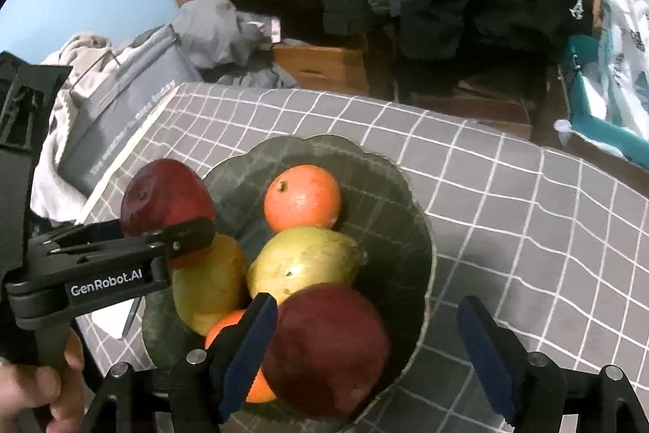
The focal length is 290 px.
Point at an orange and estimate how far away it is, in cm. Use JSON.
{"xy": [303, 197], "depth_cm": 20.8}
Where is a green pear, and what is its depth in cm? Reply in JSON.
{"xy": [303, 256], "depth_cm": 17.1}
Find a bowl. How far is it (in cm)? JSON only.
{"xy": [382, 216], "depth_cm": 23.8}
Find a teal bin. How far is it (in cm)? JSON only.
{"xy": [582, 51], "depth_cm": 34.0}
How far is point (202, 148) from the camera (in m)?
0.34
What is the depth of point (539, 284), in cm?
17.3
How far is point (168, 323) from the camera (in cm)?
20.7
